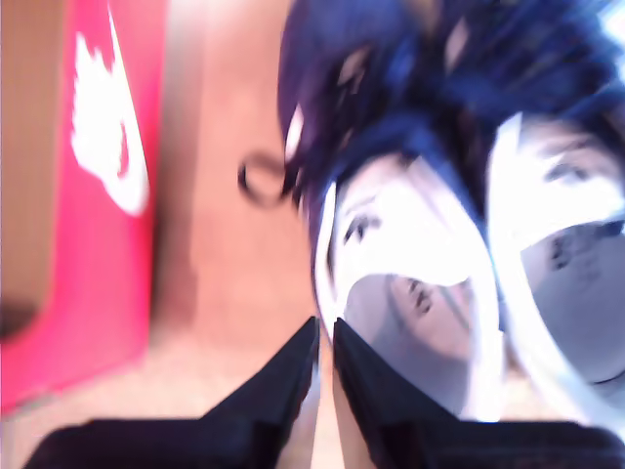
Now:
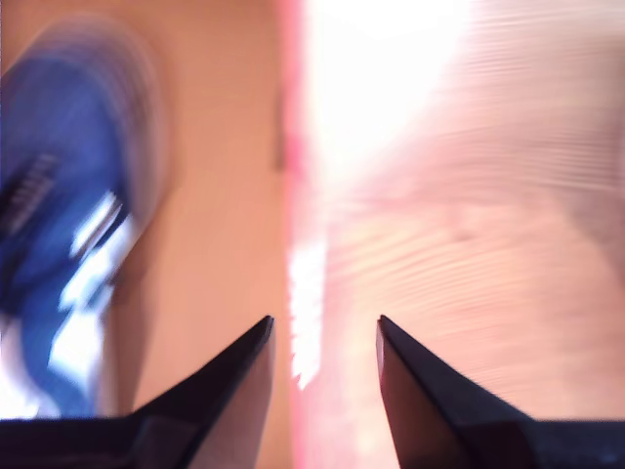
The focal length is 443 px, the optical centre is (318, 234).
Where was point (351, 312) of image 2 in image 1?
[200, 178]
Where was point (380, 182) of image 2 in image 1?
[236, 60]
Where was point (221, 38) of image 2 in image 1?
out of view
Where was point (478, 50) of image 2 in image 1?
out of view
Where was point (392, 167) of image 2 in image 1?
[246, 47]
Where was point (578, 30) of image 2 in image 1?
out of view
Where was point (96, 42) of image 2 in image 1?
out of view
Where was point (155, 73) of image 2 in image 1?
out of view
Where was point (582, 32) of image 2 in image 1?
out of view
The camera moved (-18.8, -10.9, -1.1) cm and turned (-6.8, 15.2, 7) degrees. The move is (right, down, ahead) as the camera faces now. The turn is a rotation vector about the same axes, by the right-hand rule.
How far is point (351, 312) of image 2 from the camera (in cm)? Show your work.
In image 1: (200, 178)
Lens distortion: small
Corrected for the turn = (200, 178) rotated by (6.8, -15.2, -7) degrees = (46, 138)
Parallax in x = 46 - 351 = -305 px
Pixels from centre = 46 - 318 = -272 px
Depth = (focal length · move right - pixels from centre · move ahead) / parallax = (443 · (-18.8) - (-272) · (-1.1)) / (-305) = (-8328.4 - 299.2) / (-305) = -8627.6 / (-305) = 28.3 cm
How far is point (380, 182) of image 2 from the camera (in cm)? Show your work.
In image 1: (236, 60)
Lens distortion: small
Corrected for the turn = (236, 60) rotated by (6.8, -15.2, -7) degrees = (67, -5)
Parallax in x = 67 - 380 = -313 px
Pixels from centre = 67 - 318 = -251 px
Depth = (focal length · move right - pixels from centre · move ahead) / parallax = (443 · (-18.8) - (-251) · (-1.1)) / (-313) = (-8328.4 - 276.1) / (-313) = -8604.5 / (-313) = 27.5 cm
